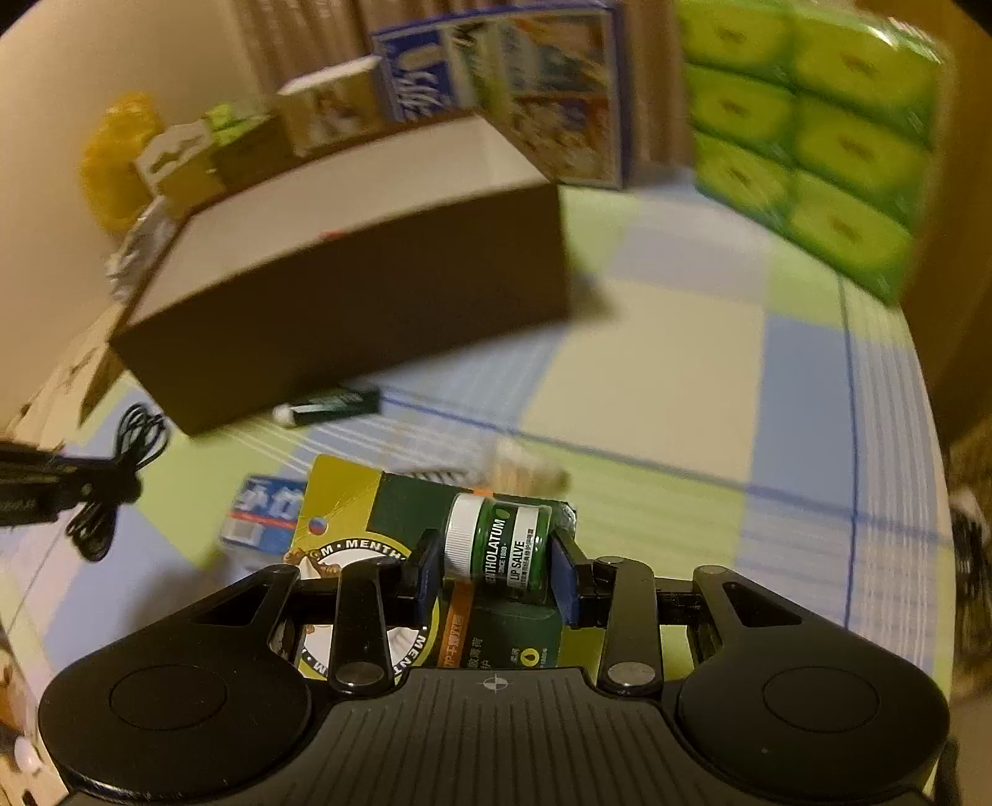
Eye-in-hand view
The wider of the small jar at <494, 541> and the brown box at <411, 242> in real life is the brown box.
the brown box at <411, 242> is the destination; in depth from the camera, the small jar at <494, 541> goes farther
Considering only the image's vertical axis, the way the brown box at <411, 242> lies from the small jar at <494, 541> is up.
